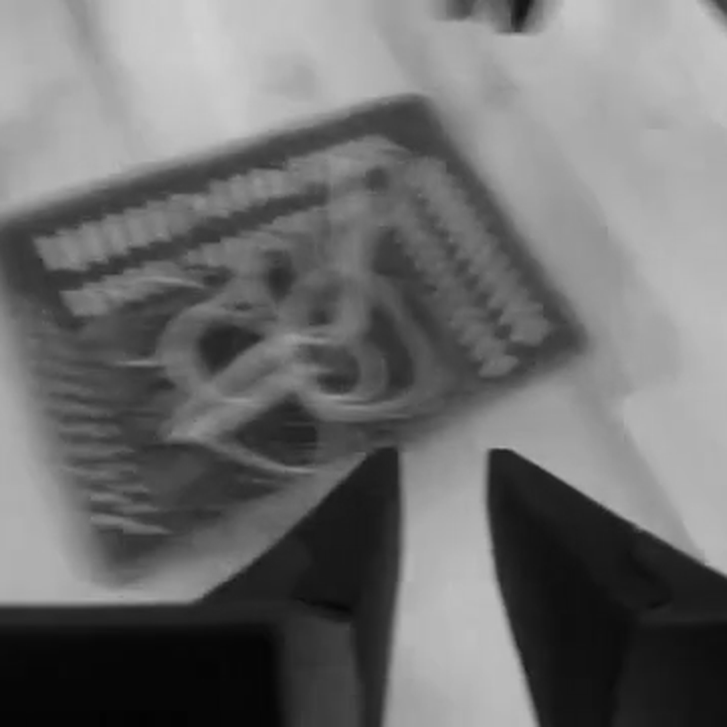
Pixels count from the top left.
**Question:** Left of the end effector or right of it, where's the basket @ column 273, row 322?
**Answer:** Going by the photo, left.

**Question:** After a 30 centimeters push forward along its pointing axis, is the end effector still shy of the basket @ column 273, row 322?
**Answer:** no

